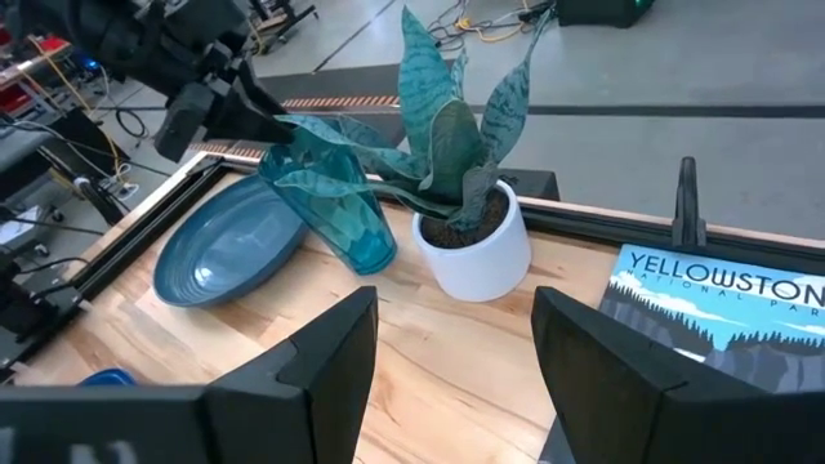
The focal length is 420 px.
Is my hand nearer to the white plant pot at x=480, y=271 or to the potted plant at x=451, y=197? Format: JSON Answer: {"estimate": "potted plant"}
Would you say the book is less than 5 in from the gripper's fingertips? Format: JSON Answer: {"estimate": false}
